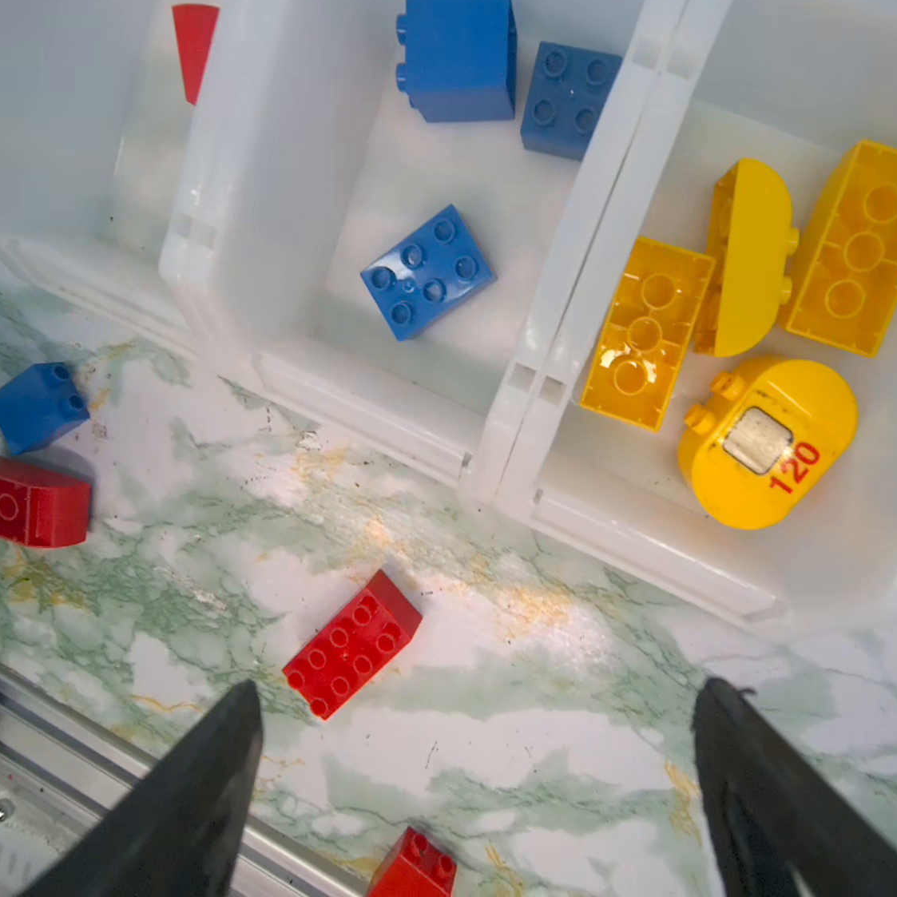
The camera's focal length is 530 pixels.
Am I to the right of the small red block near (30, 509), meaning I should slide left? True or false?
True.
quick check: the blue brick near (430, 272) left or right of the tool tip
Left.
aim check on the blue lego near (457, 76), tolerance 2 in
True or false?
False.
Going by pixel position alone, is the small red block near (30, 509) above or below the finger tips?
Above.
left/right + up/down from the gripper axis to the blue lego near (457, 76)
0.2 in to the left; 3.9 in up.
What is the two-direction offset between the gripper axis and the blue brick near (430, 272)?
0.6 in to the left; 1.3 in up.
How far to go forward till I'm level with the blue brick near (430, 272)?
Approx. 6.3 in.
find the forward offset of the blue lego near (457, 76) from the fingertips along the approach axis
Approx. 6.5 in.
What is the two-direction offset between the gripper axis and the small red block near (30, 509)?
8.8 in to the left; 3.1 in down.
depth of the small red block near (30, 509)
Approx. 10.8 in.
